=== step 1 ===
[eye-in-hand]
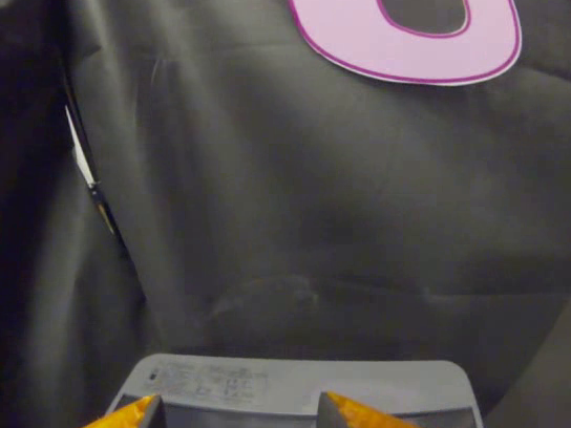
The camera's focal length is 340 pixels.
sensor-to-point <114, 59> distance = 10 inches
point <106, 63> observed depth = 10 inches
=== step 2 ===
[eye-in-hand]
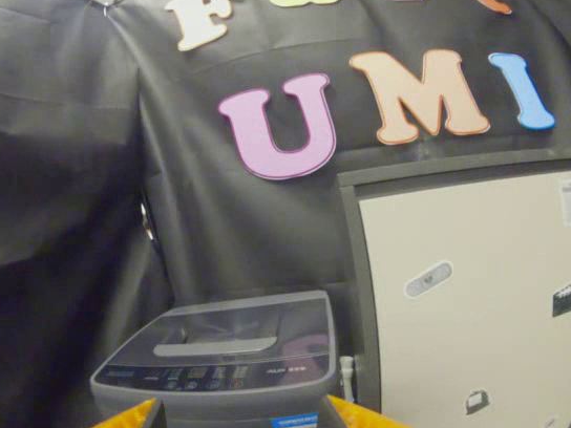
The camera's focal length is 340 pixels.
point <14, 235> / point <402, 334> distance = 21 inches
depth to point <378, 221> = 12 inches
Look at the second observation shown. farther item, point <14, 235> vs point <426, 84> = point <426, 84>
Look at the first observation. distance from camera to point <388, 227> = 11 inches
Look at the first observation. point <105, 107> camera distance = 10 inches
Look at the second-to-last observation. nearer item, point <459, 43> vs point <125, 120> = point <459, 43>
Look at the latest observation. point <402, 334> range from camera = 11 inches
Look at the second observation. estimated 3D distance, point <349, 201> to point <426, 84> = 20 inches
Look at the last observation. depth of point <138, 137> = 28 inches
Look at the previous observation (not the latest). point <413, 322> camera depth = 12 inches
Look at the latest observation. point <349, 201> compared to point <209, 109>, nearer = point <349, 201>
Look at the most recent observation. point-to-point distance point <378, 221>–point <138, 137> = 25 inches
